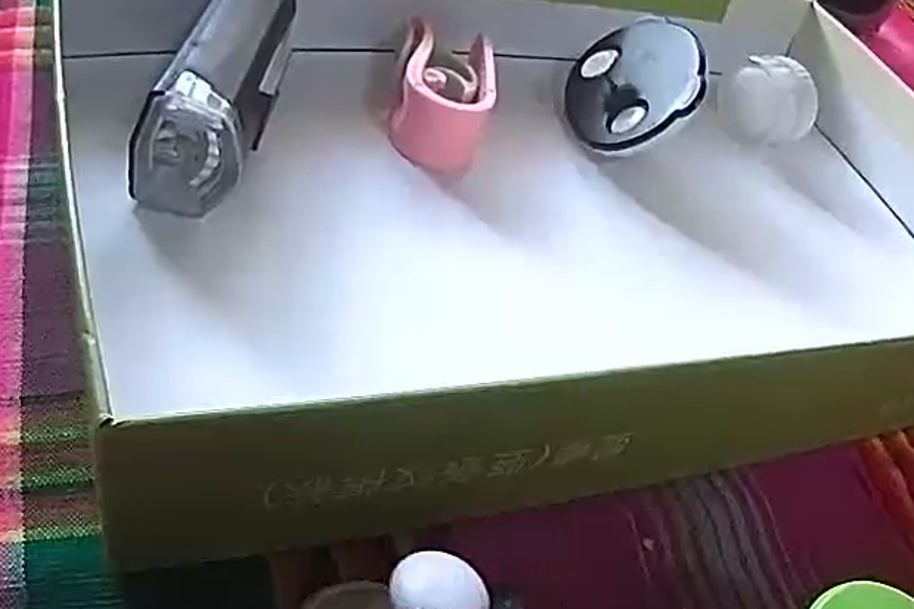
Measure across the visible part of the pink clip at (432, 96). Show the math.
Physical span ~ 2.1 cm
Edge pixels: (398, 87), (488, 113)
Apparent span = sqrt((488 - 398)**2 + (113 - 87)**2) = 94 px
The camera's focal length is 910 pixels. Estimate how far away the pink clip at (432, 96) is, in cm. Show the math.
Distance = focal length * physical span / apparent span = 910 * 2.1 / 94 = 20.3 cm
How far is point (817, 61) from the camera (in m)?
0.266
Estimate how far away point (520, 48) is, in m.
0.241
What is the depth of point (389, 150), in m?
0.208
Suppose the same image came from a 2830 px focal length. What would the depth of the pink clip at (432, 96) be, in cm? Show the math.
Distance = focal length * physical span / apparent span = 2830 * 2.1 / 94 = 63.2 cm
